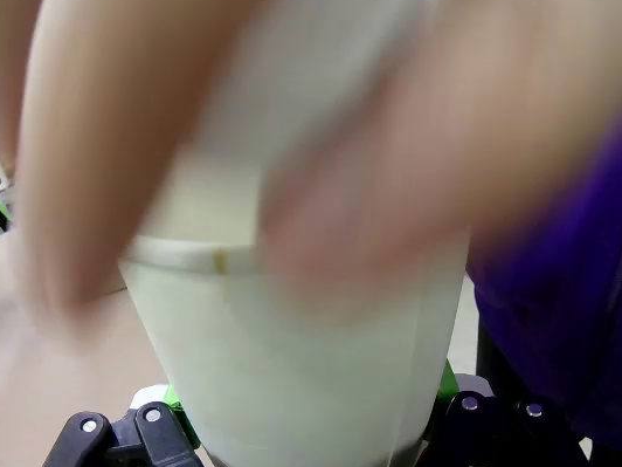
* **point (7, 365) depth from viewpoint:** 33.4 cm
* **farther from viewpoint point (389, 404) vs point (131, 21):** point (389, 404)
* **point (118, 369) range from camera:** 32.4 cm
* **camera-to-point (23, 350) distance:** 35.6 cm
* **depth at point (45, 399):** 29.3 cm
